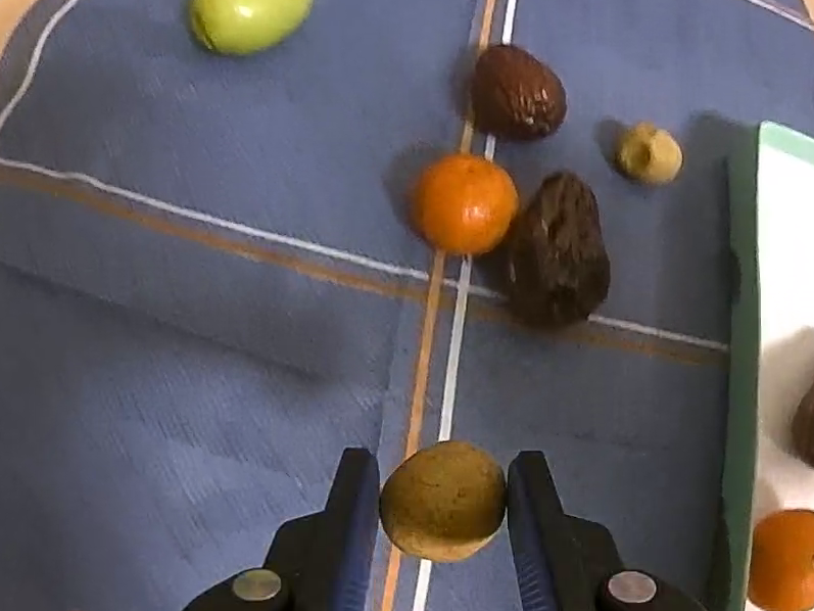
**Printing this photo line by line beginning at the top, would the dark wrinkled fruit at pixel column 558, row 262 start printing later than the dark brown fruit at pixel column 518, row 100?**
yes

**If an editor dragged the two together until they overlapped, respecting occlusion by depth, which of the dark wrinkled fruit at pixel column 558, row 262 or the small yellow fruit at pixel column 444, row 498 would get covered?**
the dark wrinkled fruit

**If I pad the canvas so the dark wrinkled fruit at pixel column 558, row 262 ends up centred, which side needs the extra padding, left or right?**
right

